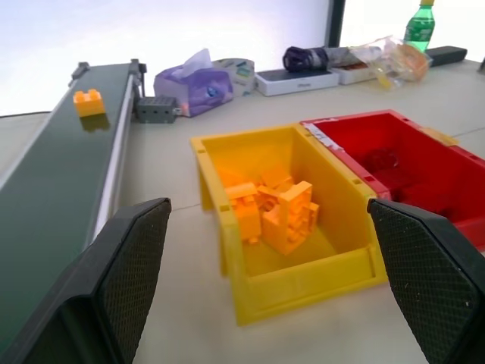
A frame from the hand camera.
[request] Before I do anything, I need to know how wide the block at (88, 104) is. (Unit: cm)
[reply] Looks like 3.5 centimeters.
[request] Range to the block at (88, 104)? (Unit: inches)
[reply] The camera is 15.3 inches from the block at (88, 104).
